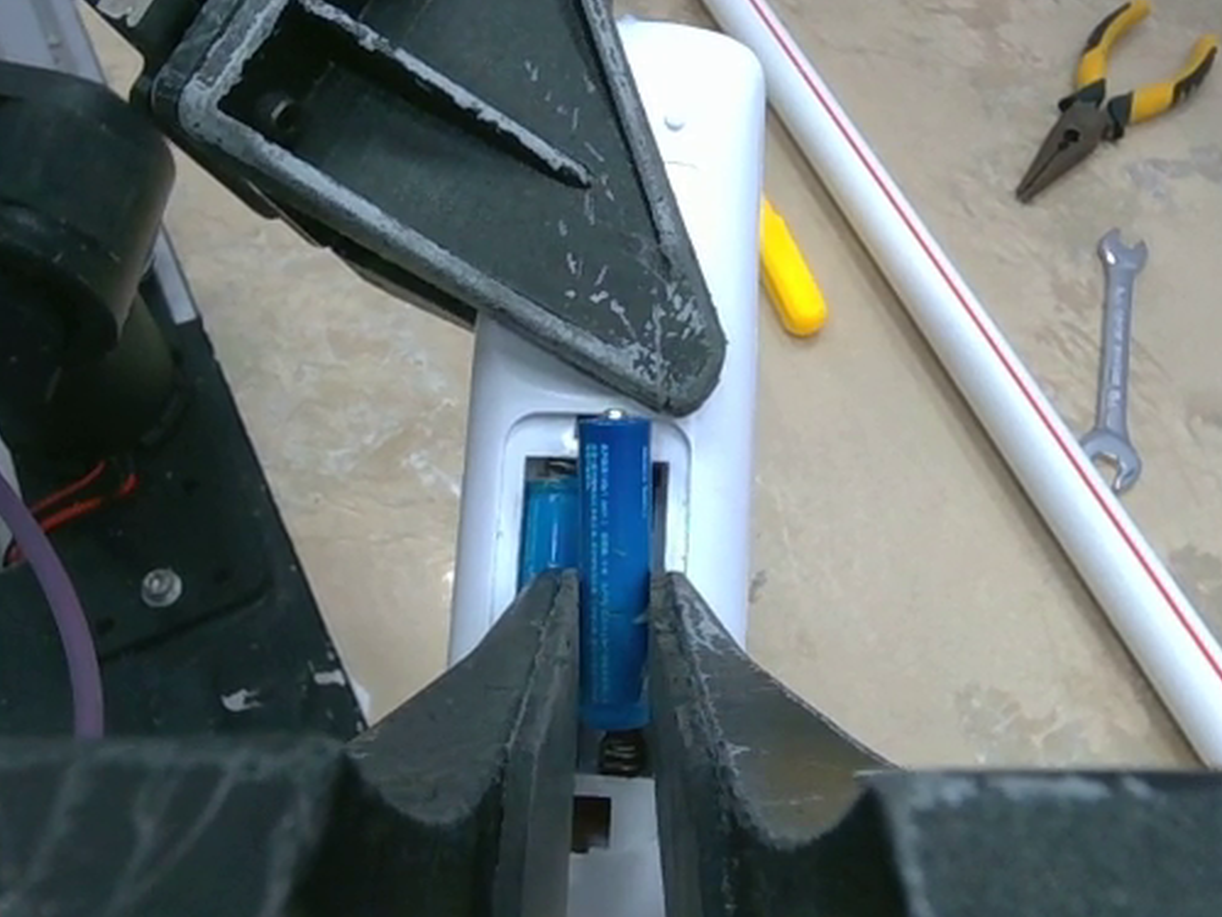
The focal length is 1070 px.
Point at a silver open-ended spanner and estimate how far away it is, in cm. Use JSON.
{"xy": [1108, 446], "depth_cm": 41.4}
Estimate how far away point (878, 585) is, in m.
0.383
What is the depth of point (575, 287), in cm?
15.2
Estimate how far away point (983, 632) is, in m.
0.374
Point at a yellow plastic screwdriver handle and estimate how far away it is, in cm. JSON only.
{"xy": [785, 272], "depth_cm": 44.2}
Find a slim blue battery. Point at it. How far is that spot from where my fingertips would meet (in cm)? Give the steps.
Where the fingertips would meet: pixel (614, 599), depth: about 14.8 cm
Slim blue battery: pixel (612, 434), depth: about 14.1 cm
Forward = object depth - fingertip depth = 14.1 - 14.8 = -0.7 cm
Right of the fingertips: about 0.0 cm
Down from the fingertips: about -2.3 cm
Straight-line distance = sqrt(forward^2 + right^2 + down^2) = sqrt((-0.7)^2 + 0.0^2 + (-2.3)^2) = 2.4 cm
